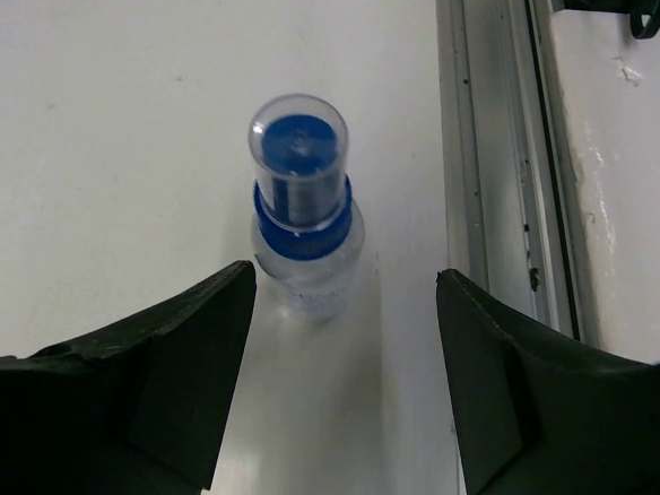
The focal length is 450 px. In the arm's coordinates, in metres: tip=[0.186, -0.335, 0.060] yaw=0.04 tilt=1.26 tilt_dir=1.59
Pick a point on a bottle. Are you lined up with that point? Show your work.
Bottle: at (307, 226)
Where the gripper would land if lowered vertically: (343, 277)
Offset right in the picture ≈ -0.008 m
Offset up in the picture ≈ -0.006 m (measured parallel to the ground, though from here the point appears above the landing spot)
Picture right, in the arm's axes = (cos(yaw), sin(yaw)) = (cos(0.04), sin(0.04)) = (0.999, 0.040)
Picture up, in the arm's axes = (-sin(yaw), cos(yaw)) = (-0.040, 0.999)
Move = offset right × picture right + offset up × picture up = -0.008 × (0.999, 0.040) + (-0.006) × (-0.040, 0.999) = (-0.008, -0.006) m
Goal = tip + move = (0.186, -0.335) + (-0.008, -0.006) = (0.178, -0.341) m
Distance to move = √((-0.008)² + (-0.006)²) = 0.010 m
Lined up (within 0.02 m)? 0.010 < 0.02, so yes
